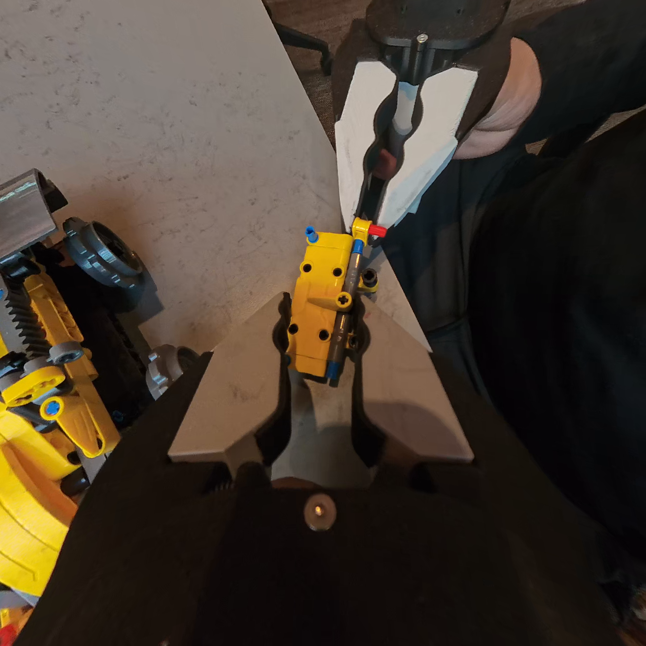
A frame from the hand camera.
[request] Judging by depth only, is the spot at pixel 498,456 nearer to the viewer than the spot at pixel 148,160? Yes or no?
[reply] yes
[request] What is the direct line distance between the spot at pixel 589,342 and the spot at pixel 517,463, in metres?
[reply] around 0.147 m
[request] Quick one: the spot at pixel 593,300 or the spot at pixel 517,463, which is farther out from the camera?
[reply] the spot at pixel 593,300
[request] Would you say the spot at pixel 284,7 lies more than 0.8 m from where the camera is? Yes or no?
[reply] yes
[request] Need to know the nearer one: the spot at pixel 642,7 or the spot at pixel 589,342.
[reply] the spot at pixel 589,342
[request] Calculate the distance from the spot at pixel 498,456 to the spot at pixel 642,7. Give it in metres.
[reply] around 0.318 m
